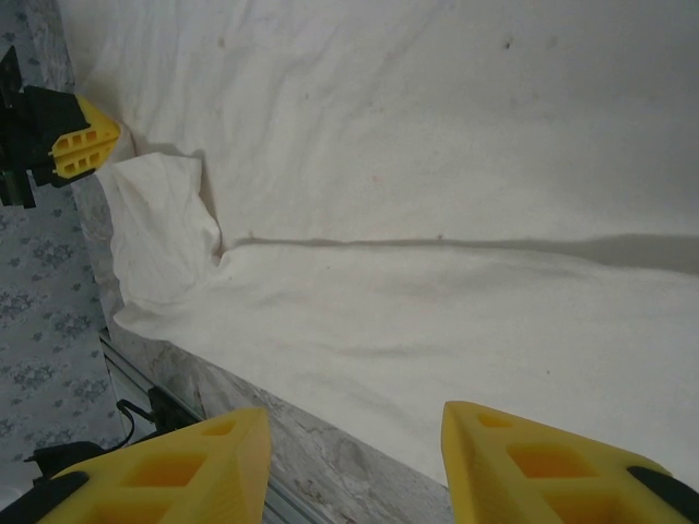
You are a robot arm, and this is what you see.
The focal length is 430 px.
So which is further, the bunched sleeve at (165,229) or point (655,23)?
The bunched sleeve at (165,229)
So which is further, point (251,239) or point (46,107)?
Point (46,107)
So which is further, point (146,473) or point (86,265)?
Point (86,265)
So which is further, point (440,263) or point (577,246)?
Point (440,263)
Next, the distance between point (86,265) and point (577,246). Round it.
0.70m
